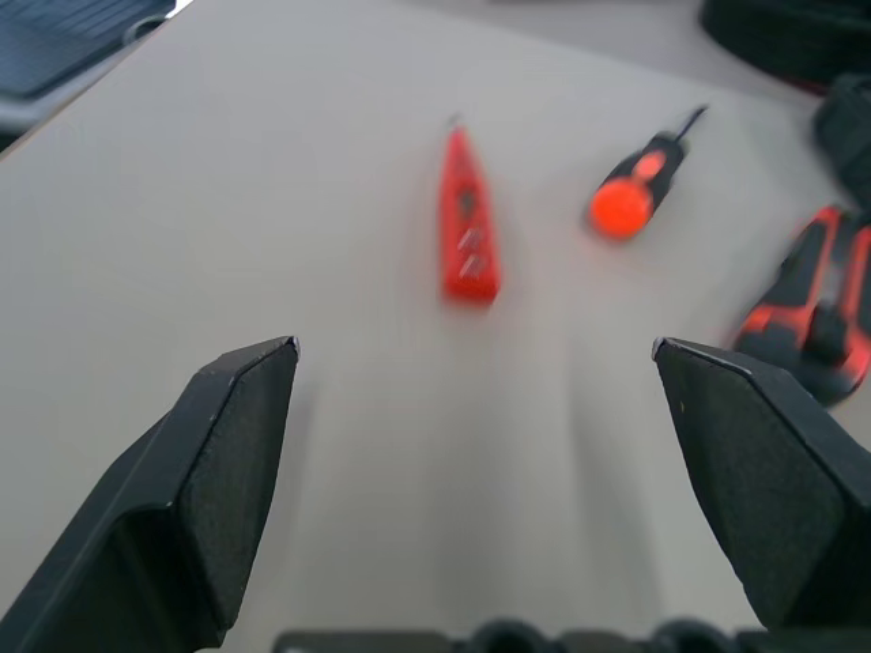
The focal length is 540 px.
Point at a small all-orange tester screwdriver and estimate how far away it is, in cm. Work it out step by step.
Pixel: (470, 248)
Edge pixels: (441, 211), (490, 209)
Span in pixels = sqrt((490 - 441)^2 + (211 - 209)^2) = 49 px
Real span ≈ 1.6 cm
Distance from the camera = focal length * real span / span in pixels = 540 * 1.6 / 49 = 17.6 cm
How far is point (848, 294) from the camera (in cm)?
18.0
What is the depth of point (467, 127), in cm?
21.8
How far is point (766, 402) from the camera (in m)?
0.071
